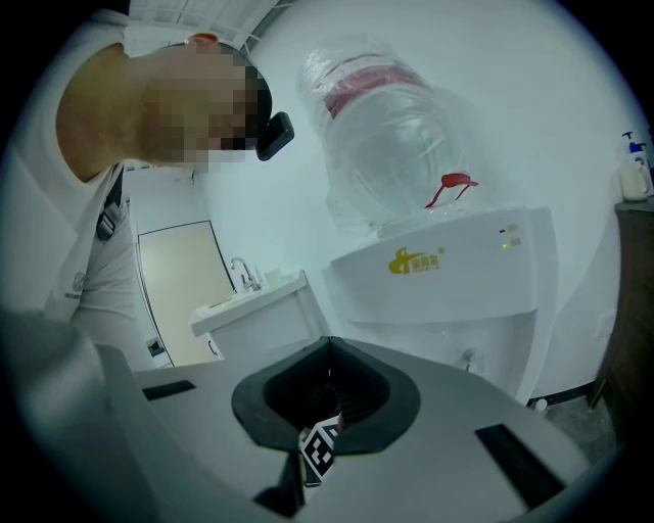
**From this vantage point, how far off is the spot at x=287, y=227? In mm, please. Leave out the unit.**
710

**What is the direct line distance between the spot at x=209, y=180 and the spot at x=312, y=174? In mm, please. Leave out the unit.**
1603

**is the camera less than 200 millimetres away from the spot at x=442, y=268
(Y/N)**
Y

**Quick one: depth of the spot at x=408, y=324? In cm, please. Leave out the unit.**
18.0

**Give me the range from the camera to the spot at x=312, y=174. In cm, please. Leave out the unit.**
54.6

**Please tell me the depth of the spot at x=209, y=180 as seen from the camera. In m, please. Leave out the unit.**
1.361

